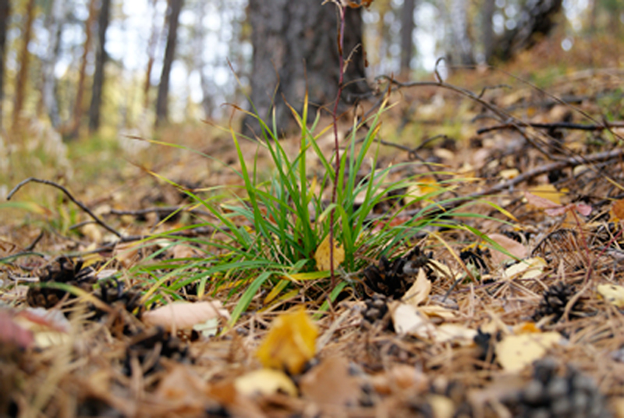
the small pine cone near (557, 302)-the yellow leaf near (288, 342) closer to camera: The yellow leaf.
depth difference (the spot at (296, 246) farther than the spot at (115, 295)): 90 mm.
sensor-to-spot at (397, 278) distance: 391 mm.
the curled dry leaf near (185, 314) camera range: 345 mm.
